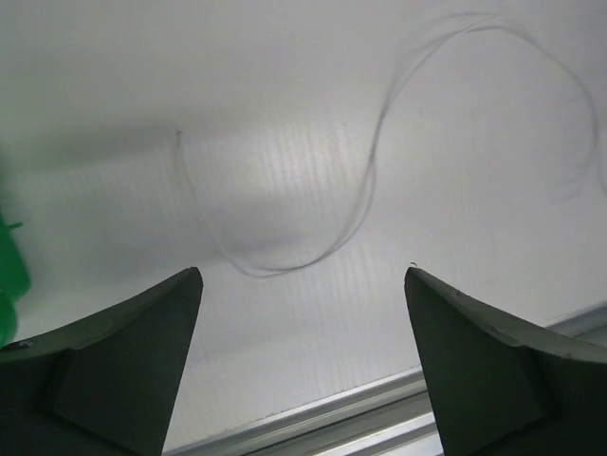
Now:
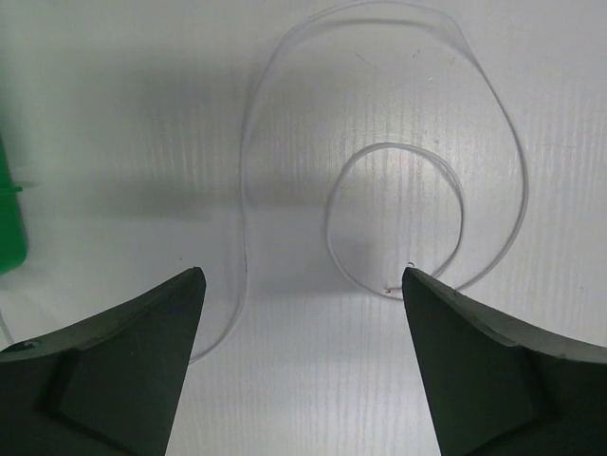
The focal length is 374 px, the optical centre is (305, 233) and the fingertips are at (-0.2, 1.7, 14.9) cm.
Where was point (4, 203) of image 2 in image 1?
[2, 240]
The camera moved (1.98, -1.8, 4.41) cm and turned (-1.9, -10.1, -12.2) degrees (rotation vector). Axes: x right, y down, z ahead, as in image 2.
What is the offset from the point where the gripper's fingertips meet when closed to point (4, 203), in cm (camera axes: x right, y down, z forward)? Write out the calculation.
Match in image 1: (2, 240)
Lens distortion: small
With the camera's turn undone = (2, 240) rotated by (1.9, 10.1, 12.2) degrees = (103, 177)
Disparity in x = 103 - 4 = 99 px
Pixels from centre = 103 - 305 = -202 px
Depth = (focal length * move right - pixels from centre * move ahead) / disparity = (374 * 1.98 - (-202) * 4.41) / 99 = (740.52 - (-890.82)) / 99 = 1631.34 / 99 = 16.5 cm
Right of the camera ≈ -13.5 cm
Down from the camera ≈ -1.4 cm
From the fingertips = (right, down, depth) - fingertips = (-13.5, -1.4, 16.5) - (-0.2, 1.7, 14.9) = (-13.3, -3.1, 1.6) cm
Between the fingers? no
